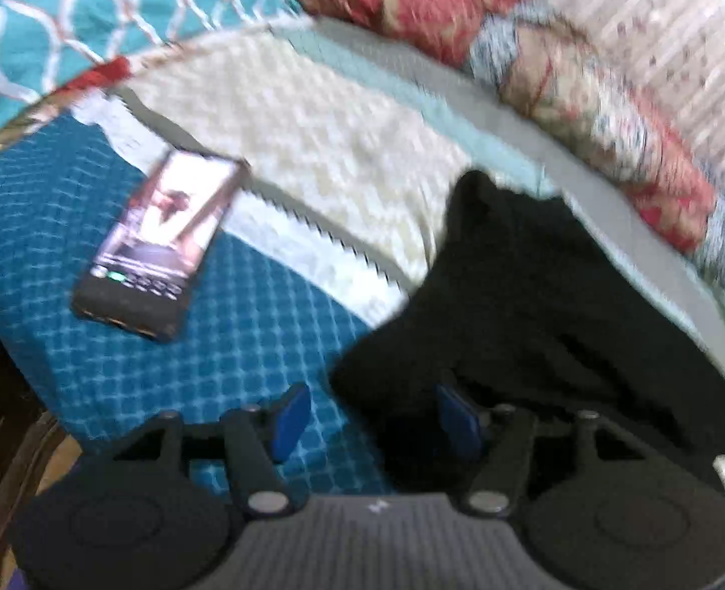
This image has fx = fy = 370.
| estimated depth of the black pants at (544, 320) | 256 mm |
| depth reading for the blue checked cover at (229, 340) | 192 mm |
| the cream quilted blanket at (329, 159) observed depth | 304 mm |
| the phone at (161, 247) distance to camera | 207 mm |
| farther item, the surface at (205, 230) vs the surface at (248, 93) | the surface at (248, 93) |
